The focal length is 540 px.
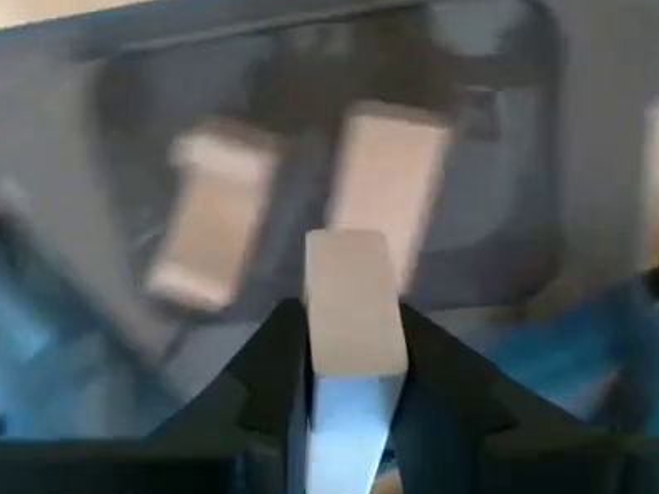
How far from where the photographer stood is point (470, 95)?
0.199m

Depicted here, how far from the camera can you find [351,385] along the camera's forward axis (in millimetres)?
81

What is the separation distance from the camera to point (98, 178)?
0.784 ft

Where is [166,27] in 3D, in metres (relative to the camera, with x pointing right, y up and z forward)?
(-0.064, 0.086, 0.202)

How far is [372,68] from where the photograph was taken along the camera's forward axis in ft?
0.654

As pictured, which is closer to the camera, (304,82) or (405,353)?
(405,353)

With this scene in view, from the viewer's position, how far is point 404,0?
7.28 inches

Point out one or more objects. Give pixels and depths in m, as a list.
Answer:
- tan block (347, 290): 0.091 m
- grey tray (631, 32): 0.184 m

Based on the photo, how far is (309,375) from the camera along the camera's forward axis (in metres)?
0.082

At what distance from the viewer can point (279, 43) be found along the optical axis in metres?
0.200

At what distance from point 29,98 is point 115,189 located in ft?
0.178

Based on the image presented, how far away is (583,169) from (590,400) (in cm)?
8.5

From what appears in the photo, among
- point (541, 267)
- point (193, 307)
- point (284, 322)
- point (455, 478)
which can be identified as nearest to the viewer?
point (455, 478)

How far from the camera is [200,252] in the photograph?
0.221m

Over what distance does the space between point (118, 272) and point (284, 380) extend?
214mm

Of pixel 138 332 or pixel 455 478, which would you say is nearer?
pixel 455 478

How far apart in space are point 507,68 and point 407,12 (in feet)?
0.135

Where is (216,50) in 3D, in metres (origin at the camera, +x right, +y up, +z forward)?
(-0.044, 0.077, 0.204)
